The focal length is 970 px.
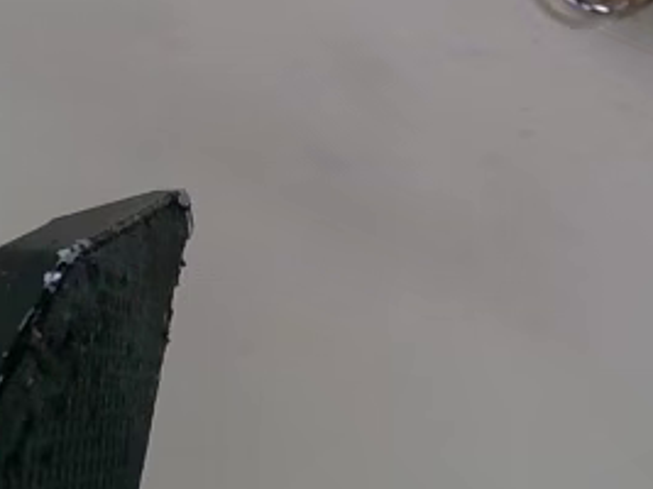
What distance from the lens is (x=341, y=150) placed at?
7.07 inches

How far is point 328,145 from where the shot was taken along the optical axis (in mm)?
179

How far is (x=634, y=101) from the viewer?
8.39 inches

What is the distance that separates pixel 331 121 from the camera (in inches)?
7.23

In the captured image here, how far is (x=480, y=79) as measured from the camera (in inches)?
8.00

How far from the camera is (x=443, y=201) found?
180 mm

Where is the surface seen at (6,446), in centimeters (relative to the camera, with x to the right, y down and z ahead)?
(-2.1, 1.3, 6.7)

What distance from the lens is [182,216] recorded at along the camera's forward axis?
0.342 ft

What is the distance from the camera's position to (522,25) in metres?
0.22

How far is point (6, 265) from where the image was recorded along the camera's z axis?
0.08 m

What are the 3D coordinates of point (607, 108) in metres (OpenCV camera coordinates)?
(0.063, -0.030, 0.209)

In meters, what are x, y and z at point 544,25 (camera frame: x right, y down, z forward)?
(0.051, -0.051, 0.219)
